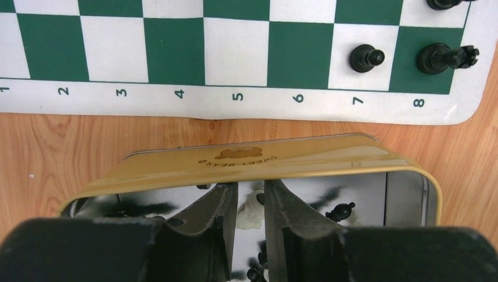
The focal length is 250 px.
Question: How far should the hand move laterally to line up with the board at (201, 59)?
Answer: 30mm left

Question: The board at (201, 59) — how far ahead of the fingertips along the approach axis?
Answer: 53mm

